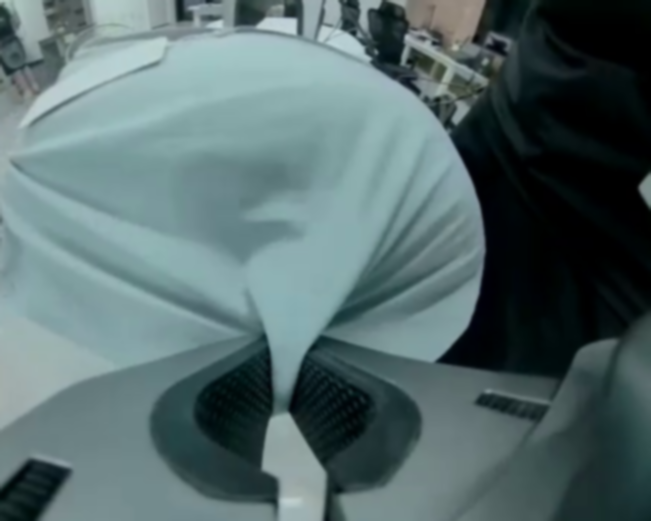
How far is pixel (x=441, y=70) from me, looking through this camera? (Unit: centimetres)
232
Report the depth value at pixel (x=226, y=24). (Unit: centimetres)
16
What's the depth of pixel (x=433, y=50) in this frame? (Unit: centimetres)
180
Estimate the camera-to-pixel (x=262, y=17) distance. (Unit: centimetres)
18
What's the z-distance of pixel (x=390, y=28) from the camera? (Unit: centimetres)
171
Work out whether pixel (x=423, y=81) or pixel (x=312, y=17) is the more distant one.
pixel (x=423, y=81)
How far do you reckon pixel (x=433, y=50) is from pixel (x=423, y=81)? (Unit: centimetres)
92
